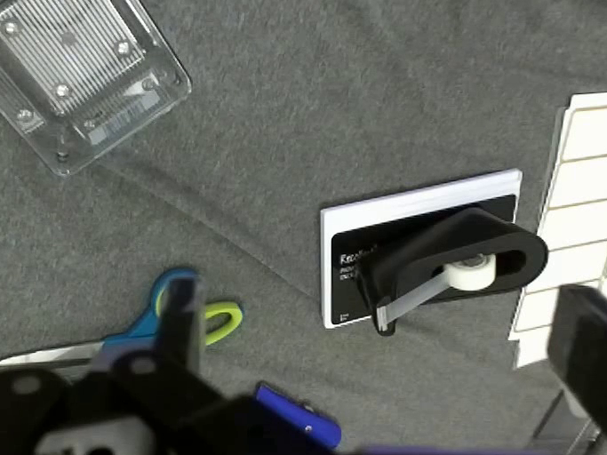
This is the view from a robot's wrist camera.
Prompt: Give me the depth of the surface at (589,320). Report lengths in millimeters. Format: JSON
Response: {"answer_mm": 148}

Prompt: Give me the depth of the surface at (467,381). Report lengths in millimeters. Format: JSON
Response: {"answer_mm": 734}

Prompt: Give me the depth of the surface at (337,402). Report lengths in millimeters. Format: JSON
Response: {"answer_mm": 678}

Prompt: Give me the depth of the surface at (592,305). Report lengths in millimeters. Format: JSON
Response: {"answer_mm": 149}

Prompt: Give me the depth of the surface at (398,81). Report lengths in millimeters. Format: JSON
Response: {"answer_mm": 530}

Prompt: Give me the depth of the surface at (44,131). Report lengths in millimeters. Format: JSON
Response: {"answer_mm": 452}

